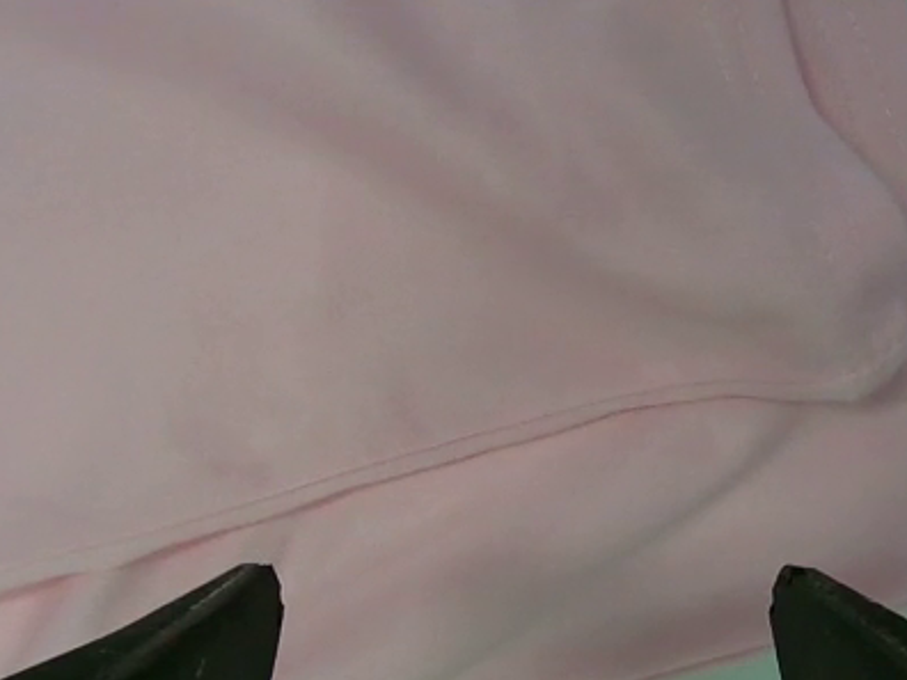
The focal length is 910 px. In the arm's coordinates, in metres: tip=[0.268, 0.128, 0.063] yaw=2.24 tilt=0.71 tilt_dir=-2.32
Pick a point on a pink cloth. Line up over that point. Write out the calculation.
Pink cloth: pixel (521, 280)
Going straight down, the gripper lands at: (559, 511)
Error right in the image ≈ -0.009 m
Error up in the image ≈ 0.053 m
Image right, in the arm's axes = (cos(yaw), sin(yaw)) = (cos(2.24), sin(2.24)) = (-0.620, 0.784)
Image up, in the arm's axes = (-sin(yaw), cos(yaw)) = (-0.784, -0.620)
Move = error right × image right + error up × image up = -0.009 × (-0.620, 0.784) + 0.053 × (-0.784, -0.620) = (-0.036, -0.040) m
Target = tip + move = (0.268, 0.128) + (-0.036, -0.040) = (0.232, 0.088) m
Length of the move = √((-0.036)² + (-0.040)²) = 0.054 m
Lined up before the move (within 0.02 m)? 0.054 ≥ 0.02, so no
